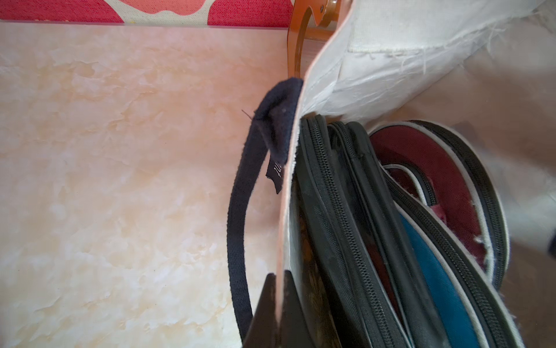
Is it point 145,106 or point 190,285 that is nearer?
point 190,285

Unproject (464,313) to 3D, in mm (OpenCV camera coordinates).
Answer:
(95, 67, 98)

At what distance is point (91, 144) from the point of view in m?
0.284

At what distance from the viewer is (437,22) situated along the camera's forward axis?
10.2cm

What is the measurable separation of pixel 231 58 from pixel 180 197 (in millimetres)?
250

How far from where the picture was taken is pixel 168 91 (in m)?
0.324

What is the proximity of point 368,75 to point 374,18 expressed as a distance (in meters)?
0.040

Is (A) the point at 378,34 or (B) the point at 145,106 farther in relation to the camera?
(B) the point at 145,106

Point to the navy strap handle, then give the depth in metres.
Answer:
(237, 210), 0.112 metres

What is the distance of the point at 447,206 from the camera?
14.9 centimetres

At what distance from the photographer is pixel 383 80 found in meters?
0.137

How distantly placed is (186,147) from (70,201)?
0.526ft

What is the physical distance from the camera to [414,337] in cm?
9.3

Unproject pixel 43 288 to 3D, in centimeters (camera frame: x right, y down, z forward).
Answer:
(-27.9, 13.3, 23.4)

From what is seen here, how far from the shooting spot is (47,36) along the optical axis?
315mm

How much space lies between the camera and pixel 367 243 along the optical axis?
0.114m

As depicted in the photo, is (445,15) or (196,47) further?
(196,47)

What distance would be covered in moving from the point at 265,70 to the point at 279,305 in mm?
369
